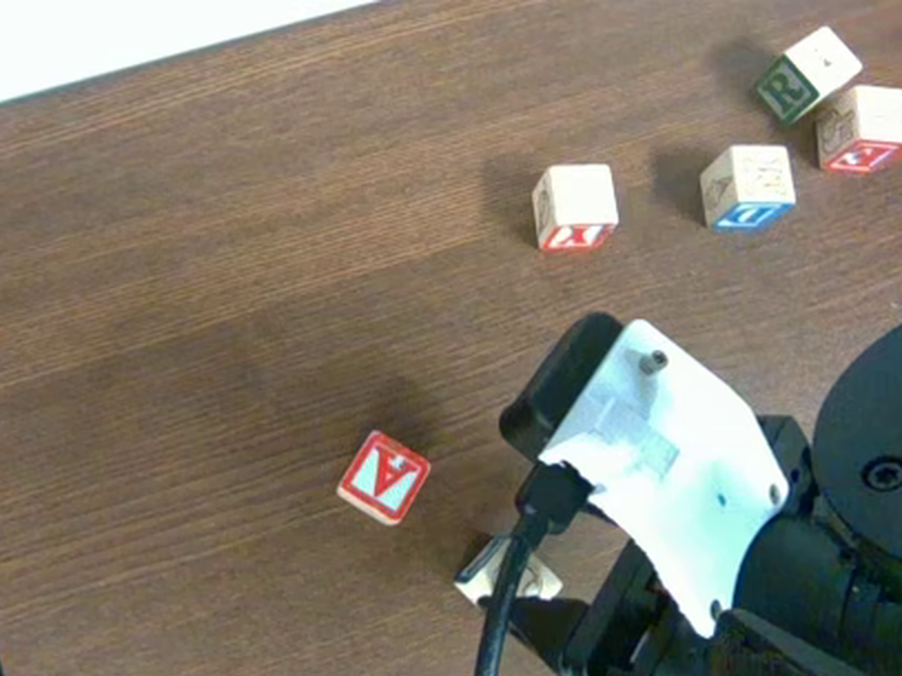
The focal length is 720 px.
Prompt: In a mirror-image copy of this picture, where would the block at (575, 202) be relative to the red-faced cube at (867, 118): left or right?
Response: Right.

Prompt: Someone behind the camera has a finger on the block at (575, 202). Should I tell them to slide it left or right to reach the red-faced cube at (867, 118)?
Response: Right.

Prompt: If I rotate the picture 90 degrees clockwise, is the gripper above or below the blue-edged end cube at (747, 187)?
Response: Above.

